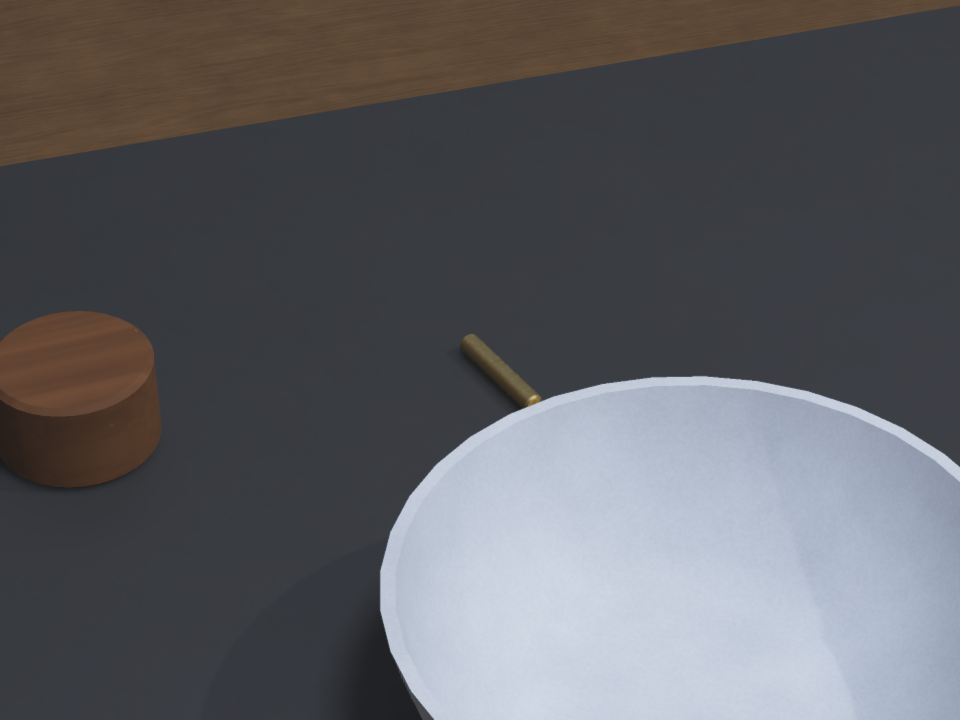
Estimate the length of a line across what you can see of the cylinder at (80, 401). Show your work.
Actual span ≈ 4.3 cm
Endpoints: (80, 311), (80, 486)
Apparent span = 486 − 311 = 175 px
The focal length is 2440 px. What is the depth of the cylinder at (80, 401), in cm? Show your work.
Distance from the camera = focal length × actual span / apparent span = 2440 × 4.3 / 175 = 60.0 cm
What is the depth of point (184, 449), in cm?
58.0
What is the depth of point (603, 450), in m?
0.535
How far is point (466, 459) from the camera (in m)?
0.515
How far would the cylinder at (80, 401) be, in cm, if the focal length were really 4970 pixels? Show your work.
Distance from the camera = focal length × actual span / apparent span = 4970 × 4.3 / 175 = 122.1 cm
